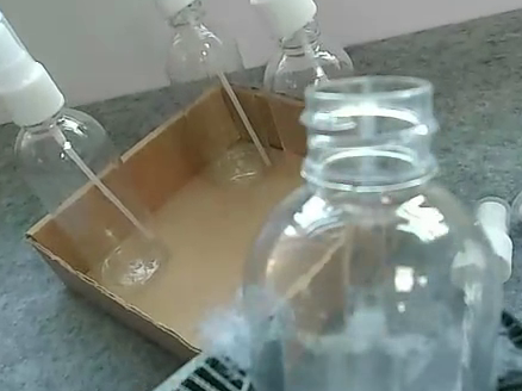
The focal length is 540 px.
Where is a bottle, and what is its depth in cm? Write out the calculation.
Location: (64, 151)
Opposite edges: (22, 170), (100, 125)
Size in pixels = √((100 − 22)² + (170 − 125)²) = 90 px
True size ≈ 3.9 cm
Distance from the camera = focal length × true size / size in pixels = 540 × 3.9 / 90 = 23.4 cm
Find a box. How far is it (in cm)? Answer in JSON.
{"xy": [207, 221], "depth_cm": 31.4}
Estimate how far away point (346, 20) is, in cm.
40.9
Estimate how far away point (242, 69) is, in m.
0.291
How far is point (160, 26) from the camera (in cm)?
41.2
